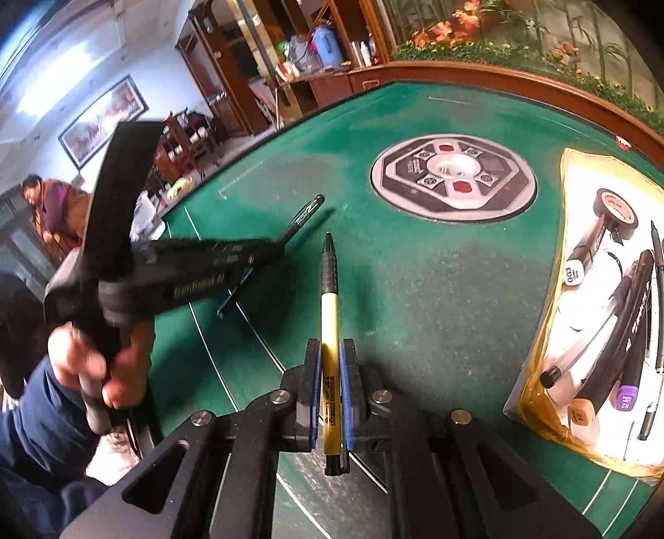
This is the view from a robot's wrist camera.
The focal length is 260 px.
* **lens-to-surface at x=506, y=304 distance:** 14.0 cm
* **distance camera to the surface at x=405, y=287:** 17.4 cm
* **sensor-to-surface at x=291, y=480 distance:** 11.5 cm
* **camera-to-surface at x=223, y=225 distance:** 31.0 cm
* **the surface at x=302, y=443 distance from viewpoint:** 6.6 cm
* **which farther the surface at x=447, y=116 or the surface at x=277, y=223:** the surface at x=447, y=116
